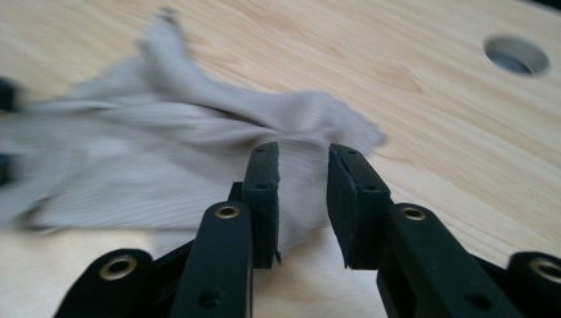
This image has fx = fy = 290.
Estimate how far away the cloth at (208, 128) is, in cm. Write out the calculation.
Actual span ≈ 24.6 cm
Edge pixels: (20, 113), (380, 142)
Span in pixels = sqrt((380 - 20)^2 + (142 - 113)^2) = 361 px
Distance from the camera = focal length * actual span / span in pixels = 290 * 24.6 / 361 = 19.8 cm
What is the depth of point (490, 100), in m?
0.21
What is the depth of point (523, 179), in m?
0.18
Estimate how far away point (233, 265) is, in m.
0.06
